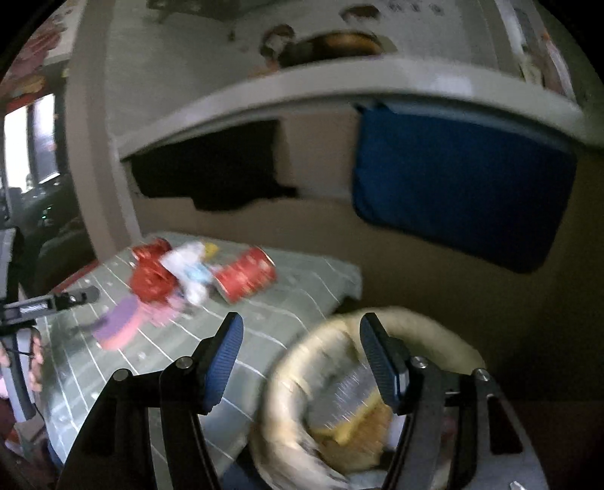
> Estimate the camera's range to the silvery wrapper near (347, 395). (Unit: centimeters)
20.3 centimeters
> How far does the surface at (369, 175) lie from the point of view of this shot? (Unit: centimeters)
32.4 centimeters
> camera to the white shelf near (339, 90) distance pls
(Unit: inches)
10.6 inches
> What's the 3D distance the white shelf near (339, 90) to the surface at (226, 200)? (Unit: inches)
13.2 inches
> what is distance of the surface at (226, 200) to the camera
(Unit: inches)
19.4 inches
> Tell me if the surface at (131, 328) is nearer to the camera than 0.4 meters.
Yes
